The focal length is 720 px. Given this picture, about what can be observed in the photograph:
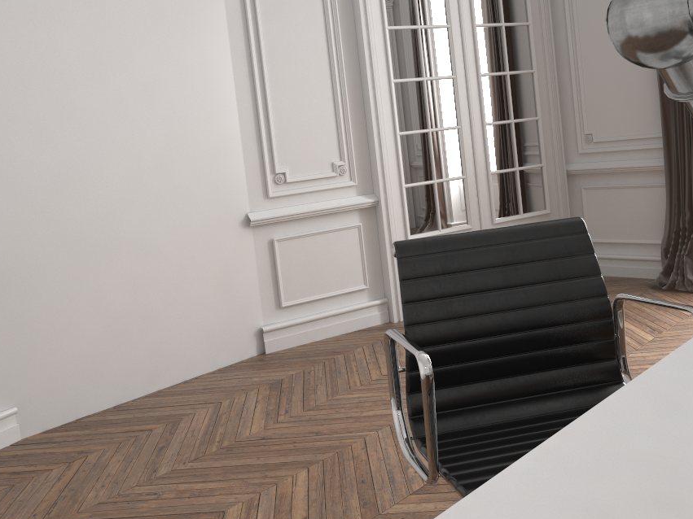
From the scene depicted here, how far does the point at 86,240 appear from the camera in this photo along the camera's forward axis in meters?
3.48

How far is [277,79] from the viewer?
4.12 metres

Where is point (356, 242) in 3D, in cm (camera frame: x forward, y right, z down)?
(446, 6, -11)

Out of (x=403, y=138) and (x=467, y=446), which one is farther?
(x=403, y=138)

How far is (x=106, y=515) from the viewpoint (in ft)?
8.35

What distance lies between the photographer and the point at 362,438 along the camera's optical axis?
115 inches

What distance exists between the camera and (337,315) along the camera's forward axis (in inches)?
174

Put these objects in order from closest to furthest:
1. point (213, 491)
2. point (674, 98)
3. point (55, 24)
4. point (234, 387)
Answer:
point (674, 98) < point (213, 491) < point (55, 24) < point (234, 387)

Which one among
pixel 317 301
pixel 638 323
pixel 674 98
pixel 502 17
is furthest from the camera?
pixel 502 17

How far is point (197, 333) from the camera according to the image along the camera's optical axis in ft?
12.9

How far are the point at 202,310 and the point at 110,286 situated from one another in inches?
21.6

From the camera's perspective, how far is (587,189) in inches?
202

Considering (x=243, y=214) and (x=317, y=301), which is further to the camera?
(x=317, y=301)

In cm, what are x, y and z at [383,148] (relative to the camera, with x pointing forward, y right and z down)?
(441, 23, -69)

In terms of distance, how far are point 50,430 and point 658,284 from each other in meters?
3.61

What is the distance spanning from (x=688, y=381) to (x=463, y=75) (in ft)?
12.6

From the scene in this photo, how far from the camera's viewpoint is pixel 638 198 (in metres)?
4.88

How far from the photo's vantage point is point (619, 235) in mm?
5044

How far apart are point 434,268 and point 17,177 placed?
2343mm

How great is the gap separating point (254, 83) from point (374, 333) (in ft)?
5.38

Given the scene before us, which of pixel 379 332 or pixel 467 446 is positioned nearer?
pixel 467 446

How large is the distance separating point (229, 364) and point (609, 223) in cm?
283

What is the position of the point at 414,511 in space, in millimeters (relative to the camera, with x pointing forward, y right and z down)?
(2332, 213, 778)
